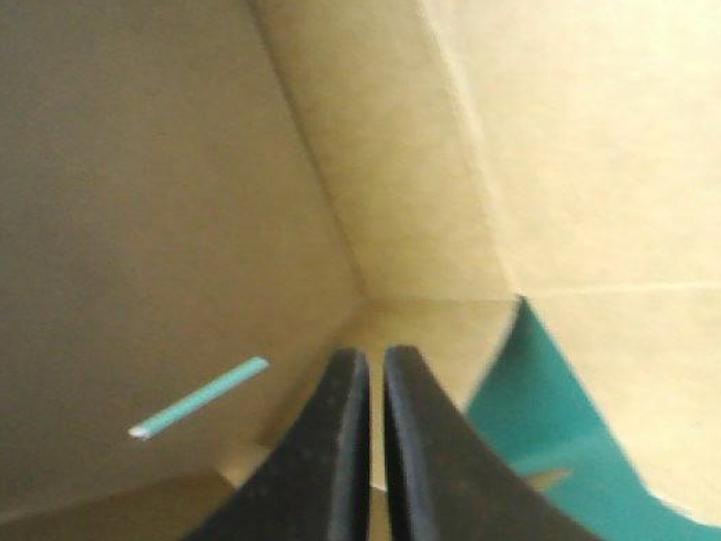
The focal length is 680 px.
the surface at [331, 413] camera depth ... 9.4 cm
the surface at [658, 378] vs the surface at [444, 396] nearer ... The surface at [444, 396]
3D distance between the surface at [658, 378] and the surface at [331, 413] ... 18.4 cm
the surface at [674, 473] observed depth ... 25.4 cm
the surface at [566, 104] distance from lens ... 22.2 cm
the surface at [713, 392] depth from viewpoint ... 23.1 cm
